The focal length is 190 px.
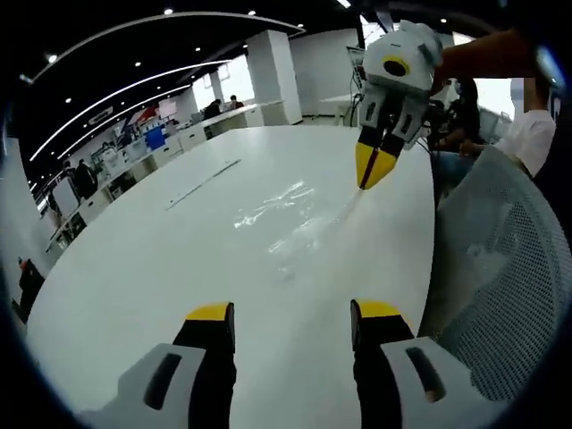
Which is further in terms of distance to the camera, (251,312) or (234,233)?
(234,233)

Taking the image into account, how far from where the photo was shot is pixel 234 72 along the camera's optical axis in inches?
179.99

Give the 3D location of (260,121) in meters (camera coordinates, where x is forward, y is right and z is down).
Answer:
(3.250, -0.574, -1.778)

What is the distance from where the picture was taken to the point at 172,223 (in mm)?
381

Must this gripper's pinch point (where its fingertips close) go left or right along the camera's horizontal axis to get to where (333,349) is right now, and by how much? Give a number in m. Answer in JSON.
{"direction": "right", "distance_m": 0.046}

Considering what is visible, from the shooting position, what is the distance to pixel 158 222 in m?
0.401

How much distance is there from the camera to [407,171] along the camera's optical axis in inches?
15.65

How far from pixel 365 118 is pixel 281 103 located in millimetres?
4293

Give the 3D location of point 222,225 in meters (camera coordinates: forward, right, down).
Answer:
(0.344, -0.131, 0.022)

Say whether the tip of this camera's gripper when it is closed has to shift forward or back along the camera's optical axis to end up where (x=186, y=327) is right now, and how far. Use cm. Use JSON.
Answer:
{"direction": "back", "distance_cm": 5.4}

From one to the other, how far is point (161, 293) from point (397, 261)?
357 mm

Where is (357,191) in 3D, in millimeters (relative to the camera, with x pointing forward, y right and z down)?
(359, 135, -45)

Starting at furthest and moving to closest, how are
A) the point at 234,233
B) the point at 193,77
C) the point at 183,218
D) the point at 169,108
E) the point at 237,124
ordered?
the point at 193,77 > the point at 169,108 > the point at 237,124 > the point at 183,218 > the point at 234,233

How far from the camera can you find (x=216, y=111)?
377.4 centimetres

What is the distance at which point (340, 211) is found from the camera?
1.051ft

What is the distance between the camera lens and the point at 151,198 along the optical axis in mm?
538

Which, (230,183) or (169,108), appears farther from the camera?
(169,108)

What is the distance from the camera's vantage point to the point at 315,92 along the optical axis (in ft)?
14.063

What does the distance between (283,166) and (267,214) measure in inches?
8.23

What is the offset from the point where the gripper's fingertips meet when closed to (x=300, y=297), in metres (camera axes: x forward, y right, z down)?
(0.085, 0.015, 0.048)

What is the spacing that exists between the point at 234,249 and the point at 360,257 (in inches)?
7.51

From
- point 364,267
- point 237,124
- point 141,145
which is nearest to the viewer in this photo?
point 364,267

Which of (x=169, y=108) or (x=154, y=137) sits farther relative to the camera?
(x=169, y=108)

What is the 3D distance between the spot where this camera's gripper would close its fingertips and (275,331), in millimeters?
96

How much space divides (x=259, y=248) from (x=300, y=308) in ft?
0.394

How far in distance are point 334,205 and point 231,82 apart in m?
6.521

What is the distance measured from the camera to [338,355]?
0.476 feet
